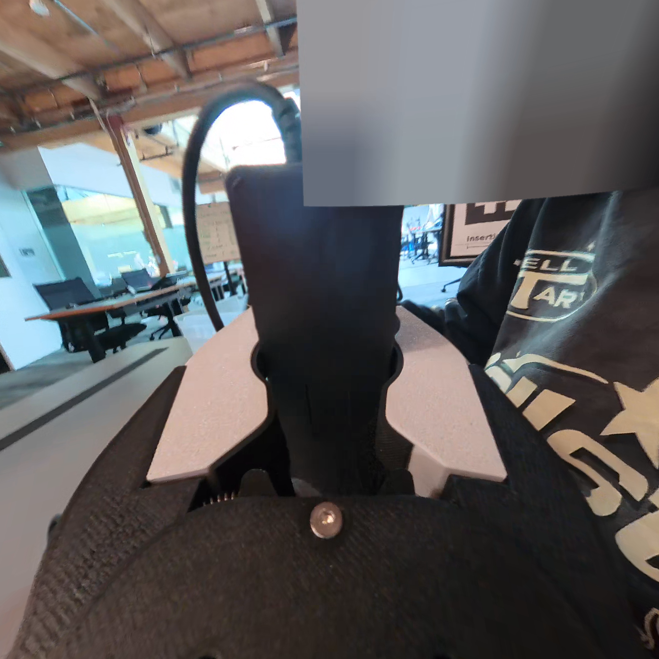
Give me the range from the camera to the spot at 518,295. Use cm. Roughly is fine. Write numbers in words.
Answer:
Twenty-nine centimetres.
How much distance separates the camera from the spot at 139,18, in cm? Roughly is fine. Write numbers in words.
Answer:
Two hundred seventy-one centimetres.
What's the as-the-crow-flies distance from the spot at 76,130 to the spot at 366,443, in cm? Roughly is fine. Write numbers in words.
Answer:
Five hundred ninety-five centimetres.
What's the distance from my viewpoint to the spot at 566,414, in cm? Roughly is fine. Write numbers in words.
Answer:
Twenty centimetres.
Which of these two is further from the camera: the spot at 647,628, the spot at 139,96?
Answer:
The spot at 139,96.
